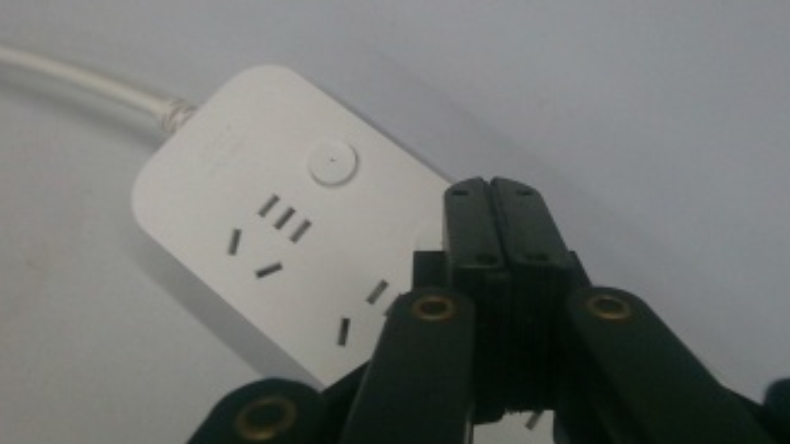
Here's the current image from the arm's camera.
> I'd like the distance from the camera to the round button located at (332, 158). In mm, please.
160 mm
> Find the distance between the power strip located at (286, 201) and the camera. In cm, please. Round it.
16 cm
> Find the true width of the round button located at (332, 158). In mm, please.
14 mm
